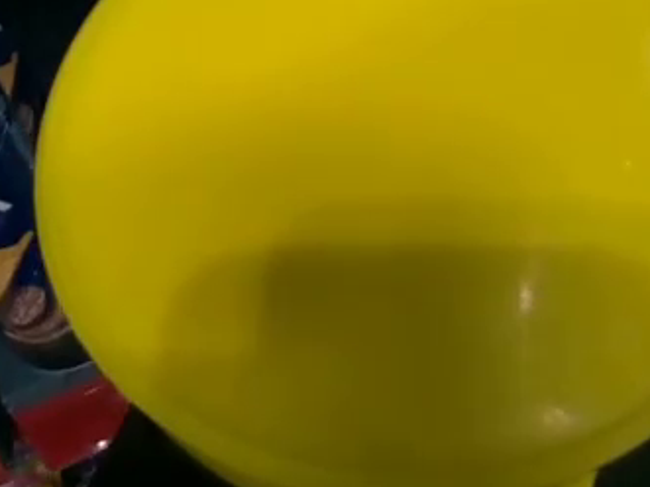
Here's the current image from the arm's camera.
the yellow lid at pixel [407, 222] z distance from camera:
61 millimetres
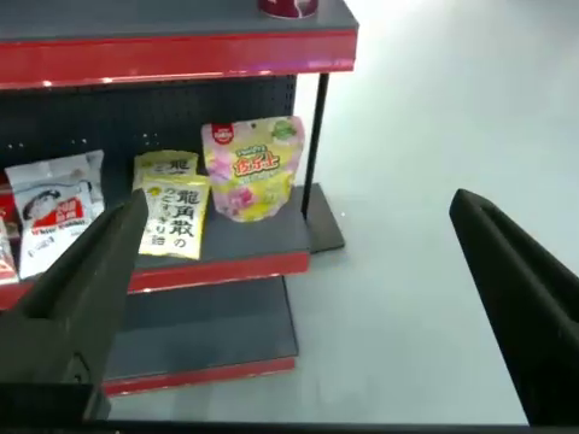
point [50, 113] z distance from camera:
742 millimetres
